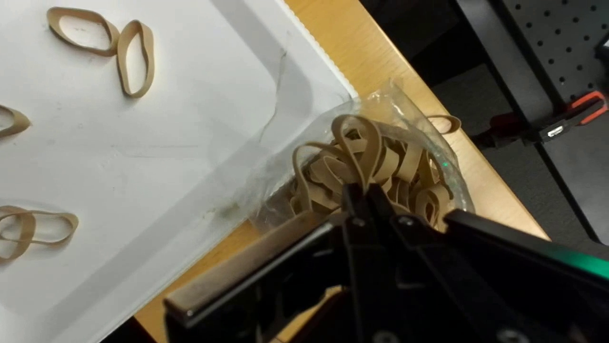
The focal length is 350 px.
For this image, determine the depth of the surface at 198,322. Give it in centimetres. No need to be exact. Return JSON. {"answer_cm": 8}
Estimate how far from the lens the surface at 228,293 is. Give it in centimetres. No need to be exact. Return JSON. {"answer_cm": 9}
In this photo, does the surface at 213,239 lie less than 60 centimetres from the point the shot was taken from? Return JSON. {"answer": true}
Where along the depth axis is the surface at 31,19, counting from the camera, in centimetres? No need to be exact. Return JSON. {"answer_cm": 26}
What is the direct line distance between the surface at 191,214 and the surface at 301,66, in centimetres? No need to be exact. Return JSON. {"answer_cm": 14}
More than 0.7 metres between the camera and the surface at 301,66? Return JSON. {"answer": false}
